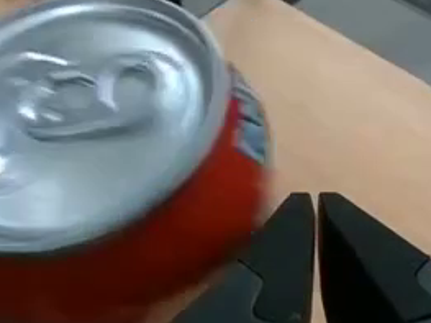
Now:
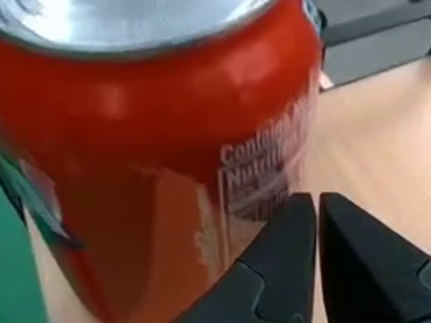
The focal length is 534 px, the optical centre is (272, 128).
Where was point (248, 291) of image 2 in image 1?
on the gripper
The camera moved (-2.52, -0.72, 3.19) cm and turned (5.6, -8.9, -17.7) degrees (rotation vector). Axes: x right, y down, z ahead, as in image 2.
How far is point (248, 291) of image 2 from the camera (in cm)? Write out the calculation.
In image 1: it moves with the camera, so can't triangulate
Estimated depth: about 6.6 cm
